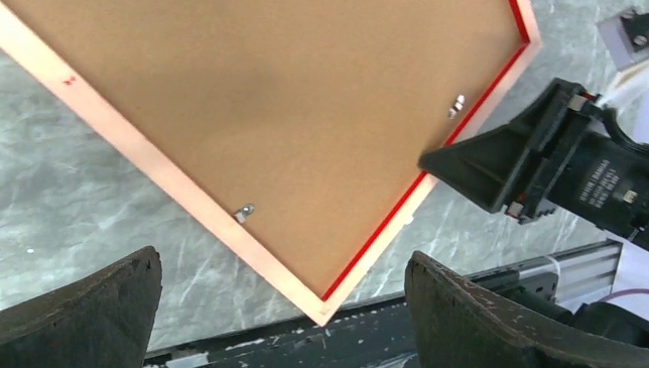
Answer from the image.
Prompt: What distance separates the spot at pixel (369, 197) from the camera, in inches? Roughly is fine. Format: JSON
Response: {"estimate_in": 14}

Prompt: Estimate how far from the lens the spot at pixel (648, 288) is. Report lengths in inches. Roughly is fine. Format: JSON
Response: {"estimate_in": 26}

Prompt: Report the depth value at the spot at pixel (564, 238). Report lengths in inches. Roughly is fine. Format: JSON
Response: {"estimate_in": 23}

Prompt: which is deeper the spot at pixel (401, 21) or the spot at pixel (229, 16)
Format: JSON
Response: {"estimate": "spot at pixel (401, 21)"}

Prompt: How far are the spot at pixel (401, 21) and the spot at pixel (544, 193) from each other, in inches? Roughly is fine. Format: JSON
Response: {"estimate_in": 6}

